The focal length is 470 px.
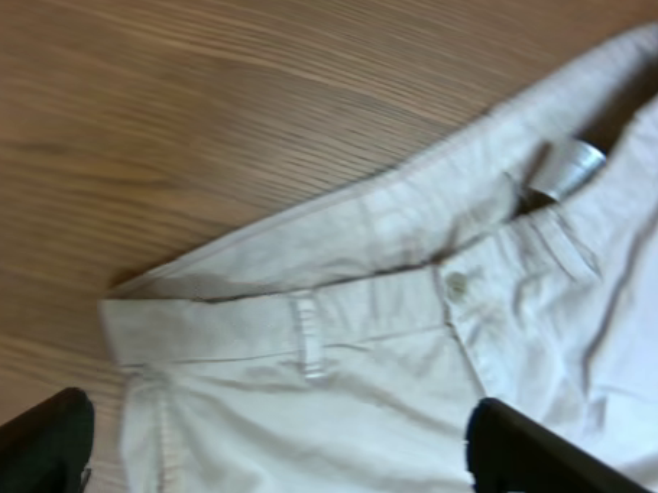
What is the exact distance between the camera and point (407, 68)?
0.308m

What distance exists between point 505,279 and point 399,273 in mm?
74

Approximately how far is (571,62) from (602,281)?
0.494 ft

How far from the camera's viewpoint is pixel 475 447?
0.096 m

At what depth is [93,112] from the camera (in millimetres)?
274

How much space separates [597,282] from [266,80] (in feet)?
0.871

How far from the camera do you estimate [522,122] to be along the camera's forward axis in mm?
325

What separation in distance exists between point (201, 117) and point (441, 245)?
17.6cm

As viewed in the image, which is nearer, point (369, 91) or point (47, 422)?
point (47, 422)

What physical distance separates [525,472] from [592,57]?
33.4 cm

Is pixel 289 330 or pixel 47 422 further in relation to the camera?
pixel 289 330

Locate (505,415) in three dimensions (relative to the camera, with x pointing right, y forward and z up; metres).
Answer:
(0.031, 0.085, -0.030)

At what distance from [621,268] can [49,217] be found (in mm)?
384

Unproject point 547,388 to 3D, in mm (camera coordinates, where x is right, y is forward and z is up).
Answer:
(152, 344, -100)

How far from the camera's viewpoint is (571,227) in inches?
13.30

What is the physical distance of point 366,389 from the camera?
32.0cm

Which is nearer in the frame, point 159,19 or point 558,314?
point 159,19

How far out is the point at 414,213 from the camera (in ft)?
1.038

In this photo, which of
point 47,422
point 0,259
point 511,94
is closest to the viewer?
point 47,422

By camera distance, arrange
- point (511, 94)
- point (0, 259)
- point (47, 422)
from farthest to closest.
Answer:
point (511, 94) → point (0, 259) → point (47, 422)

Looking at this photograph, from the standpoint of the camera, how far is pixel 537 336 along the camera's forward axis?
34.0 centimetres

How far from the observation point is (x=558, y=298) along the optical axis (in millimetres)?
340

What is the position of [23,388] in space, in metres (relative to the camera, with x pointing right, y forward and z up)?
(-0.193, 0.278, -0.090)
